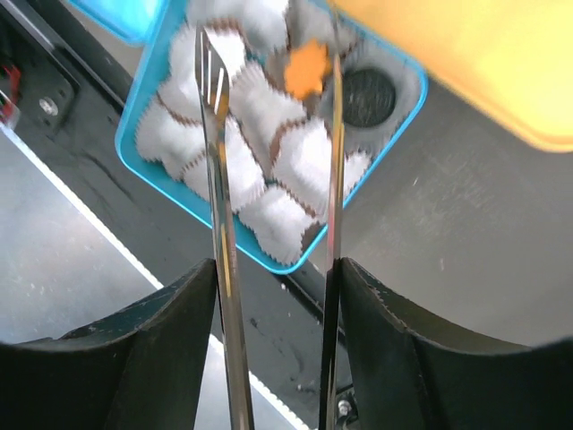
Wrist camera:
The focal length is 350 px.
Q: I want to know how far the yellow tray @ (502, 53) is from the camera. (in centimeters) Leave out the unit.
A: 23.8
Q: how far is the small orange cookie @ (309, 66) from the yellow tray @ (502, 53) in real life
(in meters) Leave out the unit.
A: 0.133
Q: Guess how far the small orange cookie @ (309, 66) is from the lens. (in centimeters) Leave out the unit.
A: 25.8
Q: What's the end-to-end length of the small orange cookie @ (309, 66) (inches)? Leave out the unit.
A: 1.7
